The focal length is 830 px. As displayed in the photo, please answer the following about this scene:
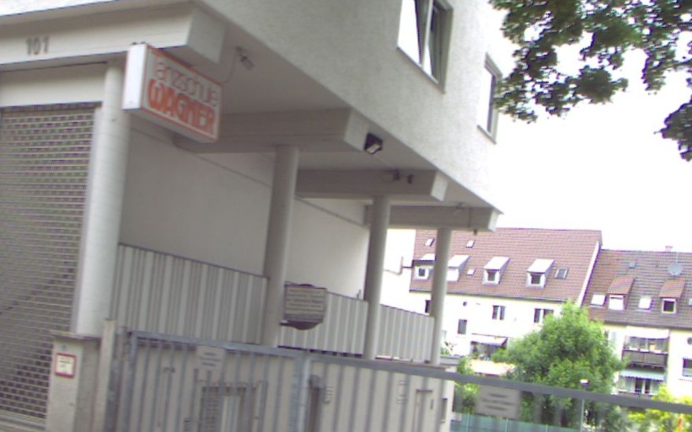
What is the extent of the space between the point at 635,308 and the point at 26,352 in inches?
2407

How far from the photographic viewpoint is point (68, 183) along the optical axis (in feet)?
32.3

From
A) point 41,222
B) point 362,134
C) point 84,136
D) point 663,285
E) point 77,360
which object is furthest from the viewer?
point 663,285

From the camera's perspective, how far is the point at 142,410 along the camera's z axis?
7.95 m

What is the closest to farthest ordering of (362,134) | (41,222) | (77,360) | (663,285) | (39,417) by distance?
(77,360) < (39,417) < (41,222) < (362,134) < (663,285)

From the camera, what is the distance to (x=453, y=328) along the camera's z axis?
6901 centimetres

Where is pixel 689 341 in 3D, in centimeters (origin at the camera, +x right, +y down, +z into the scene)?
(2434, 882, 6203)

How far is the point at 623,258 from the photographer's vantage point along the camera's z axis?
69521 mm

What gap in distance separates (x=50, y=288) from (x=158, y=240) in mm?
2231

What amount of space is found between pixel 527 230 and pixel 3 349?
66949 mm

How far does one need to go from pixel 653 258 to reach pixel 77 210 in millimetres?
64727

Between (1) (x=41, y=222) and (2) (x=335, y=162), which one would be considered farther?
(2) (x=335, y=162)

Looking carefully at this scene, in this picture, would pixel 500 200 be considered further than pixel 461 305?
No

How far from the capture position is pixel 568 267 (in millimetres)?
67830

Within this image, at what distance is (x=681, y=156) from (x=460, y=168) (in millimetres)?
6487

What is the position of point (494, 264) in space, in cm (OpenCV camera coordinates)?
(1197, 397, 6978)

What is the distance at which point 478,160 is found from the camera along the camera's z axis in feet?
50.5

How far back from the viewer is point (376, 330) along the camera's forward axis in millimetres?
13927

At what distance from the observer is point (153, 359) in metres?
8.46

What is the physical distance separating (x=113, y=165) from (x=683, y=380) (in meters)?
60.8

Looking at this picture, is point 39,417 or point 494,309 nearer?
point 39,417

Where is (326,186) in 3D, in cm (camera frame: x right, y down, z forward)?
(-36, -47, 1447)

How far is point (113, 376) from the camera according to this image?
24.8 feet
